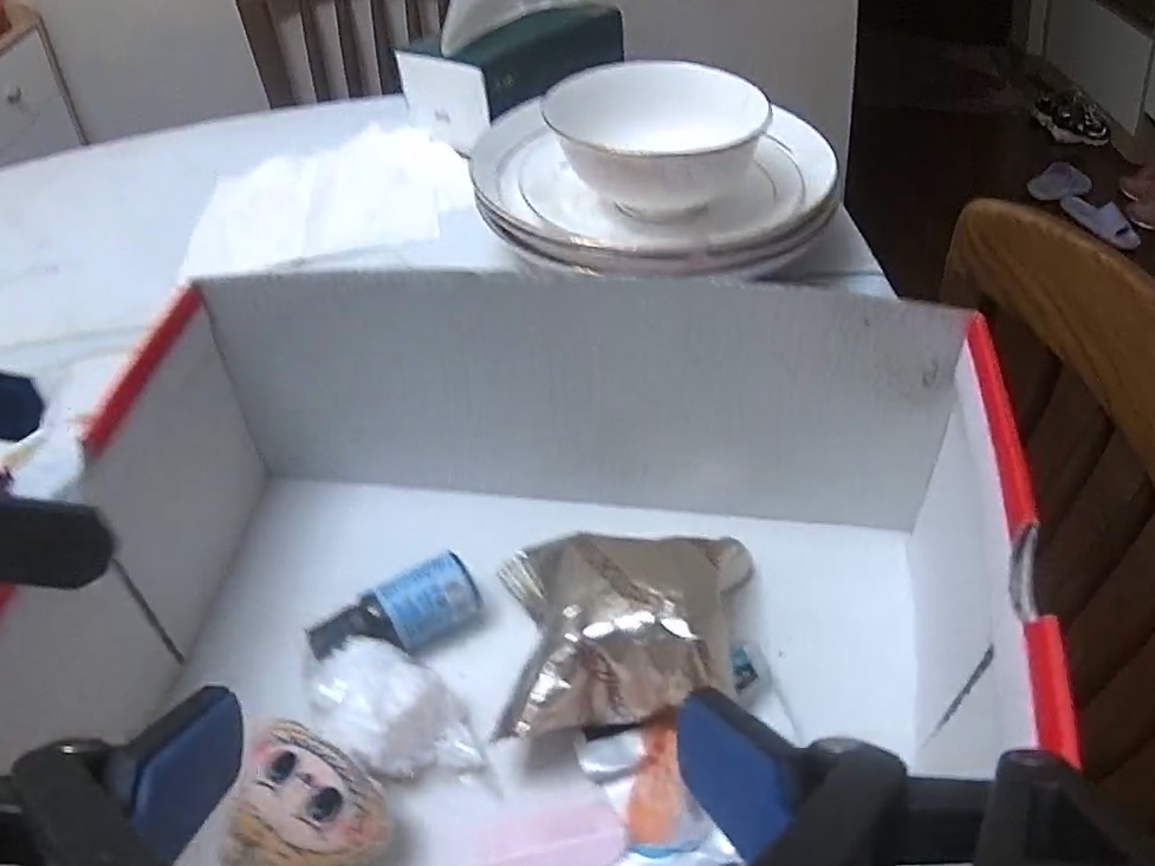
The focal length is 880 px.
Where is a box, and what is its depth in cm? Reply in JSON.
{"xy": [316, 433], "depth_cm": 36.0}
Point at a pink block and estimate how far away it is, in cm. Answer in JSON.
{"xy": [558, 844], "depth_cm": 25.4}
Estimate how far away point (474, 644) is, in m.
0.317
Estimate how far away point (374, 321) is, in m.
0.310
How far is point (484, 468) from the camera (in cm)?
35.2
